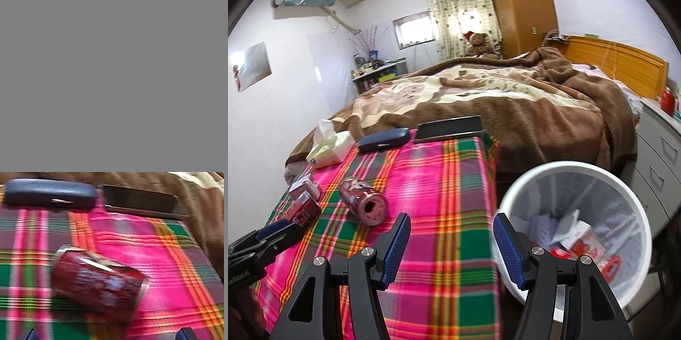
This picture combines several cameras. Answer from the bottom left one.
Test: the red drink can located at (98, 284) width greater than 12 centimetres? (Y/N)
N

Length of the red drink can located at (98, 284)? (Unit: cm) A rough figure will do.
about 8 centimetres

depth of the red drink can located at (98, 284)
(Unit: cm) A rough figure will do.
about 21 centimetres

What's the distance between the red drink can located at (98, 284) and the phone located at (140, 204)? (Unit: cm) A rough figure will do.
about 24 centimetres

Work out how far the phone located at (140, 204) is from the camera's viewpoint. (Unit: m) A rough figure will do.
about 0.41 metres

